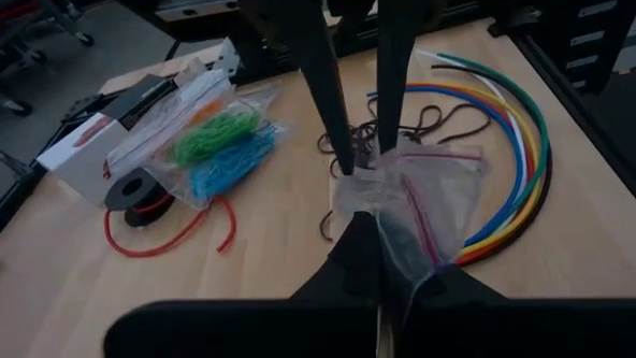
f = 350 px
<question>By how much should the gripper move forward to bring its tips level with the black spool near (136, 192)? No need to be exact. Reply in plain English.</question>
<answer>For the fingertips to be even with the black spool near (136, 192), the arm must advance 10 in.</answer>
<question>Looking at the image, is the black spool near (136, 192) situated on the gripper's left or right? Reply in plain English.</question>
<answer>From the hand's current position, the black spool near (136, 192) is to the left.</answer>
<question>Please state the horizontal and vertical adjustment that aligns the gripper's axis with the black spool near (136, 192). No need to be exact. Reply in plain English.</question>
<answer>To center the black spool near (136, 192) on the tool axis, the gripper moves 10 in left and 4 in down.</answer>
